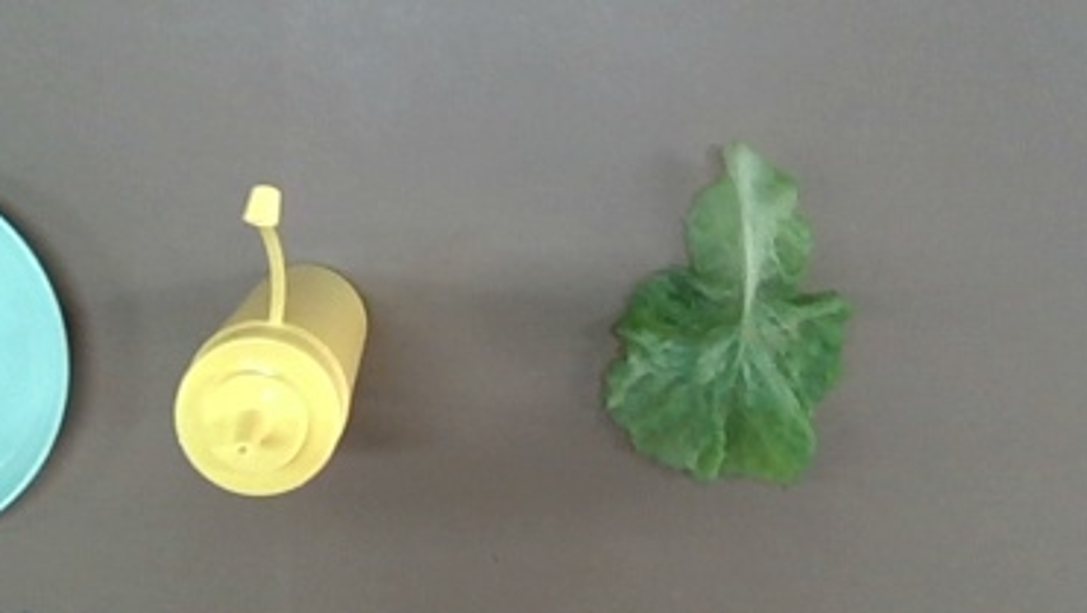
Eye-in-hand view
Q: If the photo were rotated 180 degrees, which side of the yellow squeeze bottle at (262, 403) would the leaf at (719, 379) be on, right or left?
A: left
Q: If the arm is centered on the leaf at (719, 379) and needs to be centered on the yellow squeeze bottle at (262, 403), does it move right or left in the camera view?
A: left
